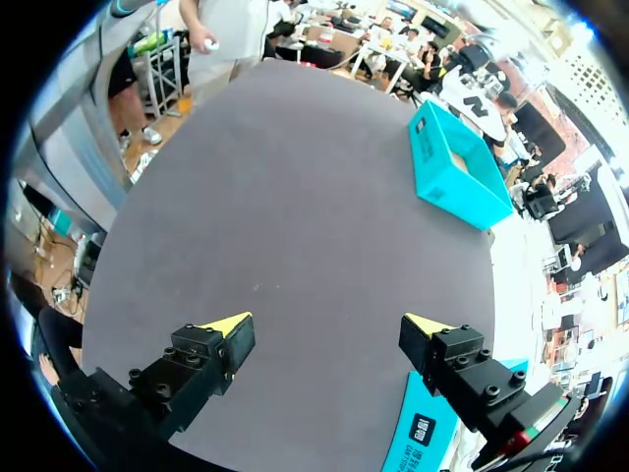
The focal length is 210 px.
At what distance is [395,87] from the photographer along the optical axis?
94.33 inches

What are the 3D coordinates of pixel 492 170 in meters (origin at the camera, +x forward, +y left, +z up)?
(0.521, -0.572, 0.248)

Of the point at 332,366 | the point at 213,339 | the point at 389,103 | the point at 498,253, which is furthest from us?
the point at 498,253

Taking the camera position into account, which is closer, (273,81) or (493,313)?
(493,313)

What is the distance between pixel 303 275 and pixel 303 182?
189 mm

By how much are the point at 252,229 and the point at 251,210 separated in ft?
0.122

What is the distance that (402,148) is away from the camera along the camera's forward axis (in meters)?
0.559

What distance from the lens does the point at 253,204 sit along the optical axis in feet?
1.161

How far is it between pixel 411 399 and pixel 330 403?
14.9cm

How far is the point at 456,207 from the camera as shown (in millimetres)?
487

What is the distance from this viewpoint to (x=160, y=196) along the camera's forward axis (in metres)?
0.300

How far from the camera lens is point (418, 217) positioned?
462 mm

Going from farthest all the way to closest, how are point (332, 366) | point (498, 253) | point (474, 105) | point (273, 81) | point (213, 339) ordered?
1. point (498, 253)
2. point (273, 81)
3. point (474, 105)
4. point (332, 366)
5. point (213, 339)

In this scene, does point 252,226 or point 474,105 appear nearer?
point 252,226

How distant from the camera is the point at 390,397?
0.942 feet

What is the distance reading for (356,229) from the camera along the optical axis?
0.396 meters

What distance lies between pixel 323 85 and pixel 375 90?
259 mm

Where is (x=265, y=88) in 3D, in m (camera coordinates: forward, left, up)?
(0.513, 0.203, 0.498)

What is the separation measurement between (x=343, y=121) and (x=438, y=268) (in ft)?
1.556

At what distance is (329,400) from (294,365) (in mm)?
87

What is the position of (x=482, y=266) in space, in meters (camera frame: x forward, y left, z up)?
(0.483, -0.450, -0.074)

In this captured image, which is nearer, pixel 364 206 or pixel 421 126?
pixel 364 206

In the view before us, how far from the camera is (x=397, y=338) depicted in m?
0.336
